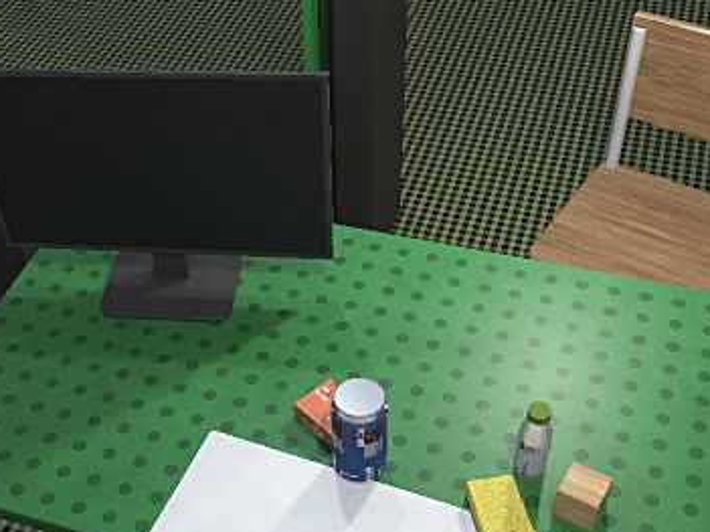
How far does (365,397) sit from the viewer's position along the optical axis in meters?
1.36

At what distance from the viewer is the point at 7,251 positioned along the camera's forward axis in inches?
85.41

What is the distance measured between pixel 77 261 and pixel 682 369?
3.248 feet

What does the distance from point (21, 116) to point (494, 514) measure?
87.6cm

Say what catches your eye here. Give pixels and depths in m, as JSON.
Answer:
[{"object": "cube", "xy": [581, 496], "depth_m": 1.356}, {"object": "sponge", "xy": [498, 514], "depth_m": 1.359}, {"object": "bottle", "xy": [533, 444], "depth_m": 1.382}, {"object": "jar", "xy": [359, 429], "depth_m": 1.352}]

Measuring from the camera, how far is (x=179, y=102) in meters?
1.48

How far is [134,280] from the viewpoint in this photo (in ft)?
5.67

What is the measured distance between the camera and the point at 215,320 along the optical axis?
1.66m

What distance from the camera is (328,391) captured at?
1.52m

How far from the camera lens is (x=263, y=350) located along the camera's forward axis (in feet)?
5.32

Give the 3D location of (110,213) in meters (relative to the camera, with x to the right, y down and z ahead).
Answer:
(-0.387, -0.084, 1.630)

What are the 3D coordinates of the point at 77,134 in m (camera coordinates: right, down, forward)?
(-0.411, -0.195, 1.532)

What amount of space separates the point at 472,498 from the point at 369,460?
0.470ft

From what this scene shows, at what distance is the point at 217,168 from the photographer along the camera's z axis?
5.110 feet
